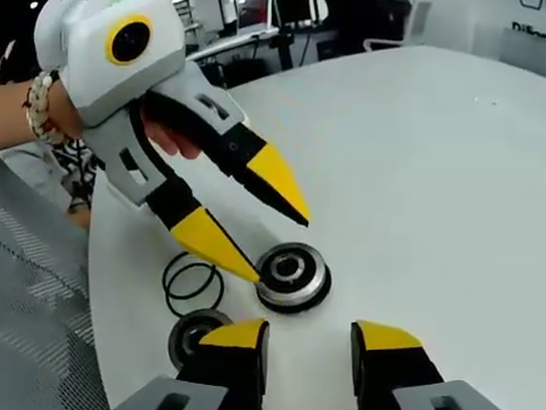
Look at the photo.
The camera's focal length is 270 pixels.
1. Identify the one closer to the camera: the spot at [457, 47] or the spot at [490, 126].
the spot at [490, 126]
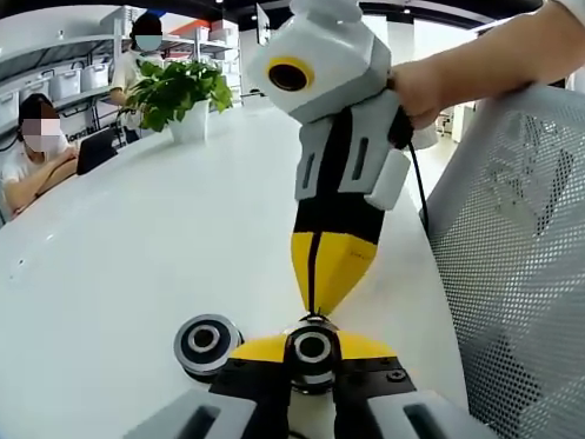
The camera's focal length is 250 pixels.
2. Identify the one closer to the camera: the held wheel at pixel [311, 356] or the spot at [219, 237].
the held wheel at pixel [311, 356]
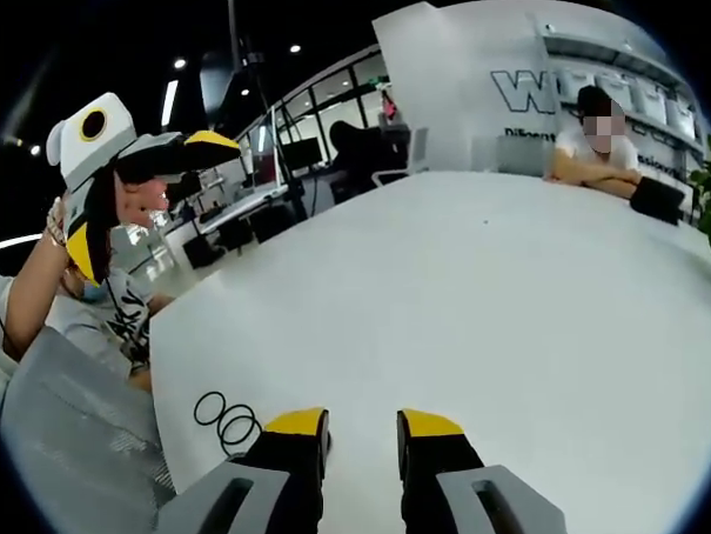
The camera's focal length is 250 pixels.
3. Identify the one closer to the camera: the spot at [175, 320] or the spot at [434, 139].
the spot at [175, 320]
